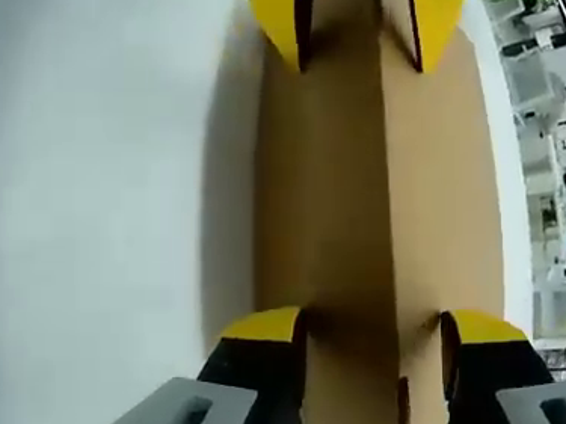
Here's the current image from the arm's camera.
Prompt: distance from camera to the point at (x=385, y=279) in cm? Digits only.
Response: 10.1

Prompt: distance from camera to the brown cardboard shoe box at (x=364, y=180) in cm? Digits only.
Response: 11.2

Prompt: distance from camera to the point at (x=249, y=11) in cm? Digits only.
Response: 18.6

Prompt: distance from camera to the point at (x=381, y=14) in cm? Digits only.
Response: 11.7

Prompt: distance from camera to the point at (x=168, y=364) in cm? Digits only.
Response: 14.1

